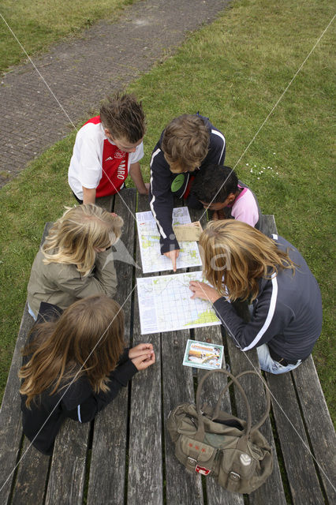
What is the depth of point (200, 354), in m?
1.883
